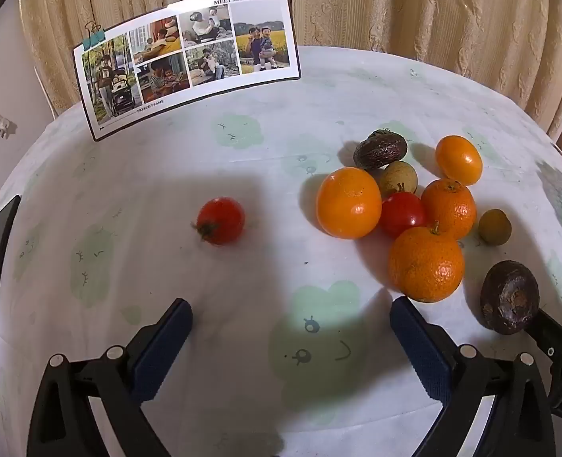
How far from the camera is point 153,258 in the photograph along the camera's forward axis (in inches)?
5.20

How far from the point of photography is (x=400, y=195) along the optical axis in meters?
0.125

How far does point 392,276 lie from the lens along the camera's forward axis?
4.13 inches

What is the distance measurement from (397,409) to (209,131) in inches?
9.87

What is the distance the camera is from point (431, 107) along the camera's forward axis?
24.4 centimetres

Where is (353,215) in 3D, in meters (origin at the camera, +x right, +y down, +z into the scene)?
(0.036, -0.006, 0.117)

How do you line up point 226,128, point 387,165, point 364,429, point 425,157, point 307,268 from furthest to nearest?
point 226,128 > point 425,157 > point 387,165 > point 307,268 > point 364,429

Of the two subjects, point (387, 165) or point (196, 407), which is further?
point (387, 165)

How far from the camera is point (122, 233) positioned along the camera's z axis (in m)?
0.145

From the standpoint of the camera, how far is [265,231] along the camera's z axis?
0.140 meters

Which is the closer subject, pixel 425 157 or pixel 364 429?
pixel 364 429

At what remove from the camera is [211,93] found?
0.266 m

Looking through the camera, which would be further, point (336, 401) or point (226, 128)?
point (226, 128)

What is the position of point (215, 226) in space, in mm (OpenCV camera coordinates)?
(-33, -1, 120)

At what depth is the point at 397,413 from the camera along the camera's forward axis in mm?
77

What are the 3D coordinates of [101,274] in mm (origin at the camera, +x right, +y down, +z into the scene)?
(-118, 29, 126)

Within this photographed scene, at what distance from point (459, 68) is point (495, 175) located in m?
0.570

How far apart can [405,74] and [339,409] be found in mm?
457

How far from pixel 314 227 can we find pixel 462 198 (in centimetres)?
9.2

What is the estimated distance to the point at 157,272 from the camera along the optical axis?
4.98 inches

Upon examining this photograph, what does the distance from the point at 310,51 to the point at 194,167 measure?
309mm

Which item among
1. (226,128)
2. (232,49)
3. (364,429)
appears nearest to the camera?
(364,429)

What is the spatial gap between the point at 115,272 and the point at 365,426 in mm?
161
